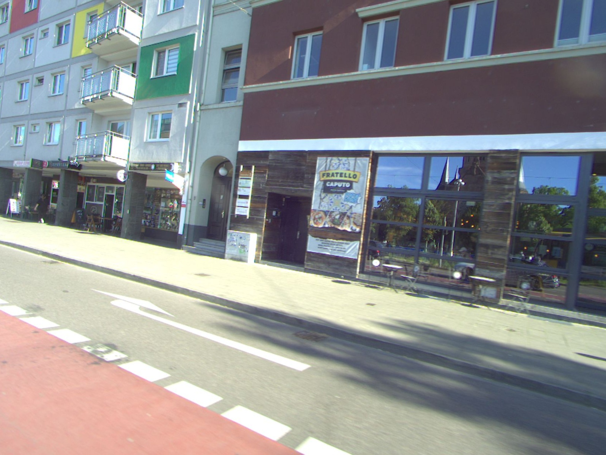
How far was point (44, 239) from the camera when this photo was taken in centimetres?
1451

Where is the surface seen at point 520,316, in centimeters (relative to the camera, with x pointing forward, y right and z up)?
(883, 514, -202)

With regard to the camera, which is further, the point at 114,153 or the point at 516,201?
the point at 114,153

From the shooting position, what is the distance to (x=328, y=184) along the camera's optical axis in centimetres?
1208

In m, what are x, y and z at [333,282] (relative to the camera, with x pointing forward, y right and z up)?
(11.14, 0.90, -1.57)

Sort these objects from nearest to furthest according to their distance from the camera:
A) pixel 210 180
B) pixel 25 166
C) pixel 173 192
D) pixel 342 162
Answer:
1. pixel 342 162
2. pixel 210 180
3. pixel 173 192
4. pixel 25 166

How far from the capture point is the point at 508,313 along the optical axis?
8.96 meters

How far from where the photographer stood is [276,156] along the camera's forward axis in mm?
13273

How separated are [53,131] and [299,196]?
17235mm

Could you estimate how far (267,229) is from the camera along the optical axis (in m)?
13.6

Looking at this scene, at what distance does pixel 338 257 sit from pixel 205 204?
6.86 meters

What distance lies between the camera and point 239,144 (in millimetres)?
14202

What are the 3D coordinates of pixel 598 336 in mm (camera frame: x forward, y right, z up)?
(7556, 5966, -2111)

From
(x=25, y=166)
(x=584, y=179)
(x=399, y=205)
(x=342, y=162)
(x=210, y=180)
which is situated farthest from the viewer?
(x=25, y=166)

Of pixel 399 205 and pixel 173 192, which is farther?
pixel 173 192

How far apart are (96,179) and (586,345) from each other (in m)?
25.3

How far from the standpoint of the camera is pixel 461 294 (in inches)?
392

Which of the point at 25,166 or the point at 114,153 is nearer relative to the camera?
the point at 114,153

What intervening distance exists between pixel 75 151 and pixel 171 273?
14749 mm

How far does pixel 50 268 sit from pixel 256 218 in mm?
6478

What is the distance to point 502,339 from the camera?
21.5 ft

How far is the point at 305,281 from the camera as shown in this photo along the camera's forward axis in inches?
420

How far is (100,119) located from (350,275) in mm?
16388
